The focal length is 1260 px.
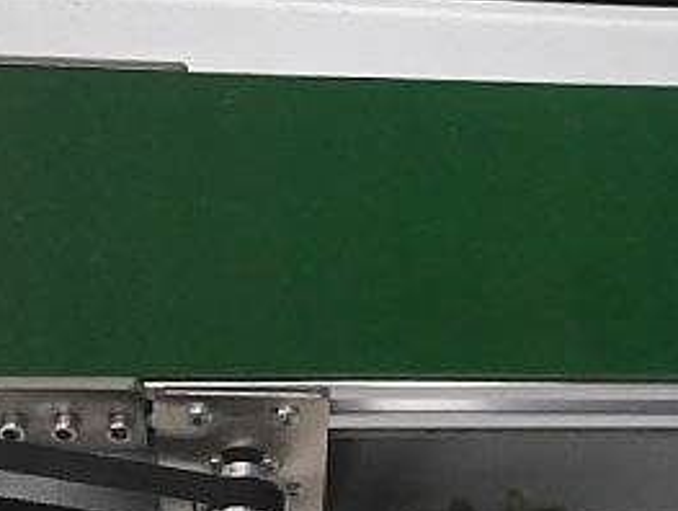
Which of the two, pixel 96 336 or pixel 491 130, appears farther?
pixel 491 130

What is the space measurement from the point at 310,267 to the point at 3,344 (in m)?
0.091

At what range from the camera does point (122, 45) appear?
600 mm

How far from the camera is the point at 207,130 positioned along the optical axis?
44.5 cm

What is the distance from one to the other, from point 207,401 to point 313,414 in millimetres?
30

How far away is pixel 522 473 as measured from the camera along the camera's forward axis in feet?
1.393

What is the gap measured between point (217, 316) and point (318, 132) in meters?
0.095

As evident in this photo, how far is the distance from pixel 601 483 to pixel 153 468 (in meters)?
0.156

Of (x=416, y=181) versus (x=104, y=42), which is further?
(x=104, y=42)

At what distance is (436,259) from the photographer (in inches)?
15.74

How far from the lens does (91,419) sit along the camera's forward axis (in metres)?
0.360

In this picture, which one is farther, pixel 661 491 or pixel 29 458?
pixel 661 491

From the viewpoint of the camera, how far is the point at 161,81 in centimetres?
46.3

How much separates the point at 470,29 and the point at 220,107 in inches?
8.09

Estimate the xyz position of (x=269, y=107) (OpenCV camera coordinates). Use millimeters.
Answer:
(-24, -52, 455)

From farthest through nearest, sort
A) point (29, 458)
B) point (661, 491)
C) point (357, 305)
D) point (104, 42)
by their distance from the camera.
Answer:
point (104, 42)
point (661, 491)
point (357, 305)
point (29, 458)

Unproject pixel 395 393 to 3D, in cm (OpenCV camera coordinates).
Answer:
(1.6, 4.0, 36.3)

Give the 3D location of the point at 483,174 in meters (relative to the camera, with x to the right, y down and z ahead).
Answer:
(0.049, -0.028, 0.431)

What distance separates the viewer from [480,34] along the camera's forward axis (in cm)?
61.7

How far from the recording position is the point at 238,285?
389mm

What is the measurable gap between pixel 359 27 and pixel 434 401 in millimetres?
297

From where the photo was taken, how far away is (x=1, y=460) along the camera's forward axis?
0.348 m

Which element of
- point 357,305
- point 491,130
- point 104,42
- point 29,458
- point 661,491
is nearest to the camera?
point 29,458
